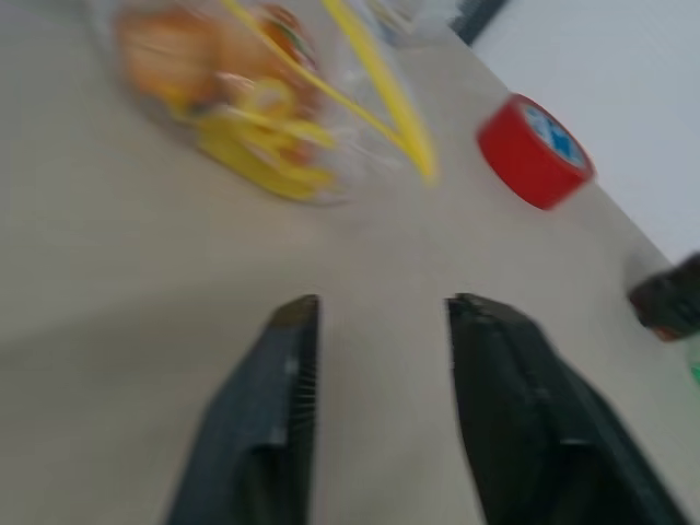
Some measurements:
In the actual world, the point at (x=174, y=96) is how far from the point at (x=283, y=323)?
Best guess: 0.144 metres.
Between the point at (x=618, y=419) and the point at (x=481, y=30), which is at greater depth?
The point at (x=481, y=30), it's more distant.
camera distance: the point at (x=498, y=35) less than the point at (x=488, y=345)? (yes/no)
No.
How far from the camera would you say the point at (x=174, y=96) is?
About 0.180 metres from the camera.
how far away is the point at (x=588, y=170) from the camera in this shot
It's 0.408 metres away.
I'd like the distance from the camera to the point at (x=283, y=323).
I'd estimate 0.078 metres.
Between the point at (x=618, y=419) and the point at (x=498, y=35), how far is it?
Approximately 0.899 metres.
